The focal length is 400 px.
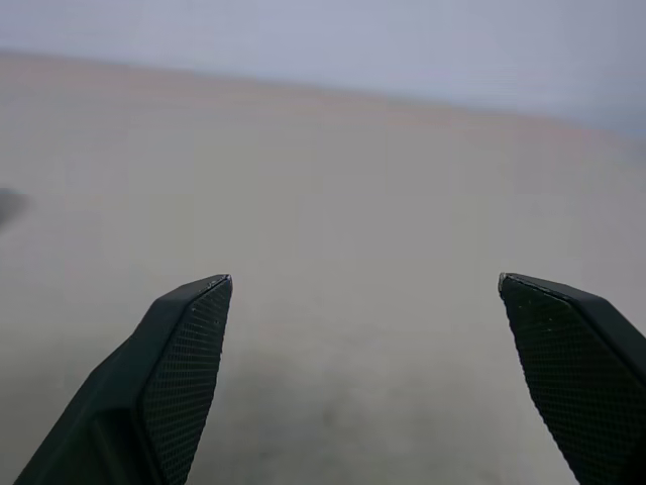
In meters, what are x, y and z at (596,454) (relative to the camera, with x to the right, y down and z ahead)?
(0.049, 0.037, 0.069)

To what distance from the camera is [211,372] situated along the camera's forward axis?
88mm

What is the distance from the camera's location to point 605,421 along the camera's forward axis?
67 millimetres

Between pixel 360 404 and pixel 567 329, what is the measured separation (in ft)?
0.260

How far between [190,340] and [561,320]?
0.239ft

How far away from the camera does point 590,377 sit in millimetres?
70

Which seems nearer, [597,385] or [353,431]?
[597,385]

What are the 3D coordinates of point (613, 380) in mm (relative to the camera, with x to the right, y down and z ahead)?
(49, 23, 65)

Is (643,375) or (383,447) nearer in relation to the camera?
(643,375)

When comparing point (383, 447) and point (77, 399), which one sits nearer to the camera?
point (77, 399)

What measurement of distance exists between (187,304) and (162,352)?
1.3cm

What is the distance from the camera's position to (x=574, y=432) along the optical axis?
74 mm

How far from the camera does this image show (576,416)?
7.3 cm

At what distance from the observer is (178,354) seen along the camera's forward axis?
0.070 m

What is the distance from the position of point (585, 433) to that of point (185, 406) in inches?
2.86

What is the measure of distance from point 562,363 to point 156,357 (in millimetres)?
76

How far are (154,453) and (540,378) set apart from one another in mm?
78

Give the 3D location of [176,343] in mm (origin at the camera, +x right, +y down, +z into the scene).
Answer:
(-25, 18, 70)

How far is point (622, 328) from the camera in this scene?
6.9cm

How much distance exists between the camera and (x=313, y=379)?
142 millimetres

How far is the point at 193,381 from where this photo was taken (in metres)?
0.076
